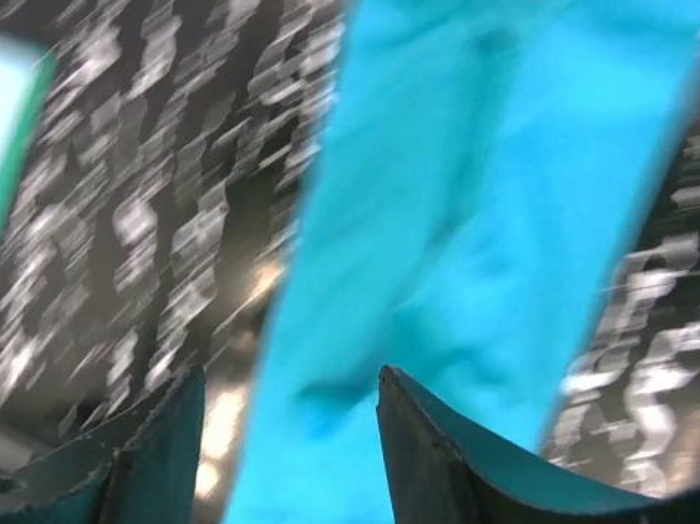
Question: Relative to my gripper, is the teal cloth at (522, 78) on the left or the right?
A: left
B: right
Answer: B

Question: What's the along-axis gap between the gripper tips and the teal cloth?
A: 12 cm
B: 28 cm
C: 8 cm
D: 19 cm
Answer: B

